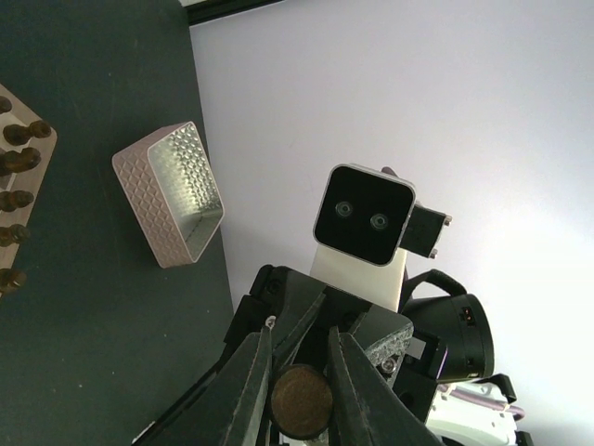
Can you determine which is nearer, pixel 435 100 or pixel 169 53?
pixel 169 53

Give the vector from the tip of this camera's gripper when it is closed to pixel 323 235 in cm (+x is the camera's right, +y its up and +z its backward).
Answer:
(1.2, 2.8, -8.8)

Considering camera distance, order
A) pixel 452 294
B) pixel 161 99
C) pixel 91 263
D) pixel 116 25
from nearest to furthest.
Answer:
pixel 452 294, pixel 91 263, pixel 116 25, pixel 161 99

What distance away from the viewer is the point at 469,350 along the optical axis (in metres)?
0.23

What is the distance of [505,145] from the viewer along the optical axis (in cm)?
70.9

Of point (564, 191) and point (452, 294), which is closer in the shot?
point (452, 294)

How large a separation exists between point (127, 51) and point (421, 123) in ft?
1.78

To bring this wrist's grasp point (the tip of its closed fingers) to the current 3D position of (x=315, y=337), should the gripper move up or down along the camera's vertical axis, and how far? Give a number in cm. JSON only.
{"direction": "down", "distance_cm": 1.9}

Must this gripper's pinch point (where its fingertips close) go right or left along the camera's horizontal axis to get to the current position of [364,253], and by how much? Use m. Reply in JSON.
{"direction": "right", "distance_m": 0.032}

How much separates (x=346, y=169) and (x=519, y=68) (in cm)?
72.0

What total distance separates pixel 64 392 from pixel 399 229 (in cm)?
34.2

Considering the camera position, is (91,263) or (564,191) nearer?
(91,263)

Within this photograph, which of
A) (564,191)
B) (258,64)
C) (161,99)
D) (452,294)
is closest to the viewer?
(452,294)

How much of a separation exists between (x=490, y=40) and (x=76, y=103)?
734 mm

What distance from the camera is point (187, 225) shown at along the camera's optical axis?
0.61 meters

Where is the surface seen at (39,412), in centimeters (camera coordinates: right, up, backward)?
(-21.9, -15.7, -30.3)

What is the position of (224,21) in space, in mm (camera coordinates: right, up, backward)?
(-166, 452, -801)

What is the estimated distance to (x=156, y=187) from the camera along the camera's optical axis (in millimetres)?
456

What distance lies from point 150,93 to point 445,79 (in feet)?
1.83

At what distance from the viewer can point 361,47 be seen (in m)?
0.75

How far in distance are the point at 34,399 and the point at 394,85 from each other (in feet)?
2.45

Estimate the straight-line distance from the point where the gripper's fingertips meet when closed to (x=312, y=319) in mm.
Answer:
41

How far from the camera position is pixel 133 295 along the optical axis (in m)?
0.45

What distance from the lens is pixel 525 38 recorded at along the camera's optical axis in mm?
697

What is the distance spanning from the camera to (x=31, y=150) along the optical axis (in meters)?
0.27

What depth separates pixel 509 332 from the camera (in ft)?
2.37

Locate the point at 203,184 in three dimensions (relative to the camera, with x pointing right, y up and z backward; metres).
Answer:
(-0.165, 0.071, -0.631)
